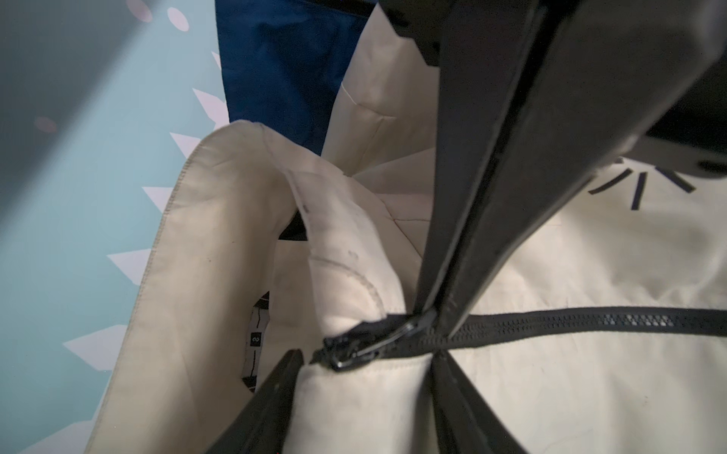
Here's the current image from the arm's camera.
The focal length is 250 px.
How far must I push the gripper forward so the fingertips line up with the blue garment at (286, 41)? 5.9 inches
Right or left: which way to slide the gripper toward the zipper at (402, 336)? Right
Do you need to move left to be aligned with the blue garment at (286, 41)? Yes
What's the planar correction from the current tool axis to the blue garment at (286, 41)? Left by 2.2 inches / up by 4.4 inches
